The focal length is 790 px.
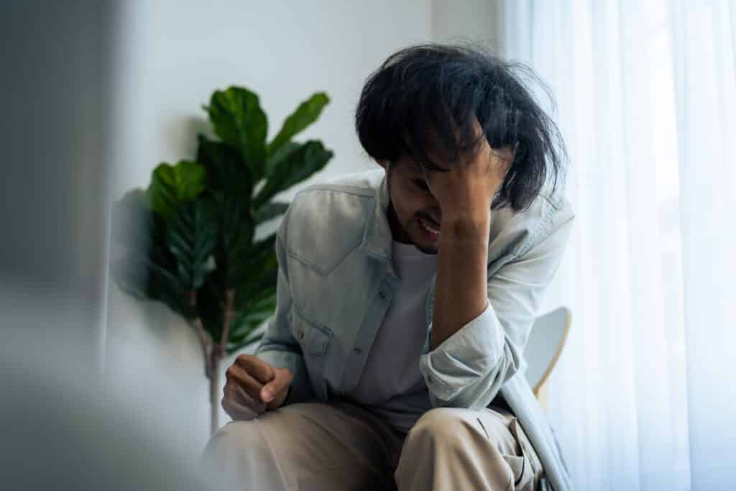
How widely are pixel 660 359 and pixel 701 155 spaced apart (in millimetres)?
581

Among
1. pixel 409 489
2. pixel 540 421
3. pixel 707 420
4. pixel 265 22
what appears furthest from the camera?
pixel 265 22

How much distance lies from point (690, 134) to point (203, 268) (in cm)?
150

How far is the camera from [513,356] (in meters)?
0.95

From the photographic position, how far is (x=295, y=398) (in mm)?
1083

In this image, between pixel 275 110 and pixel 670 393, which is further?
pixel 275 110

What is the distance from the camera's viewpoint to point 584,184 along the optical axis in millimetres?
2498

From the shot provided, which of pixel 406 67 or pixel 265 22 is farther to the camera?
pixel 265 22

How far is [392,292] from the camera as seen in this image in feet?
3.42

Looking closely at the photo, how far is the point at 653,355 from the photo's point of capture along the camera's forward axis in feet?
7.36

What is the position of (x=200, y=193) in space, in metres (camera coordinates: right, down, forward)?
(-0.55, -0.17, 2.60)

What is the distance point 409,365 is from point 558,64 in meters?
1.89

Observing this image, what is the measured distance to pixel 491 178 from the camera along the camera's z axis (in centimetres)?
89

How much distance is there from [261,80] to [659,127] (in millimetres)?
1409

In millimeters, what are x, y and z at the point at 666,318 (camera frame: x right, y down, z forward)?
(831, 202, 2186)

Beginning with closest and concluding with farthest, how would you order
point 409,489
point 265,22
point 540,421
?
1. point 409,489
2. point 540,421
3. point 265,22

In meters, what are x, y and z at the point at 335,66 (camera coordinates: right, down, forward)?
(-0.13, -0.70, 3.08)

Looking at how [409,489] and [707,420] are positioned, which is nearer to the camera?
[409,489]

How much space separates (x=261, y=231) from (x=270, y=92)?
21.0 inches

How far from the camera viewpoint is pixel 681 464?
2160mm

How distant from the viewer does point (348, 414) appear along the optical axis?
102 cm

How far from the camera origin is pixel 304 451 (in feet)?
2.97

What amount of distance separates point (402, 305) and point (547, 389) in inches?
63.4
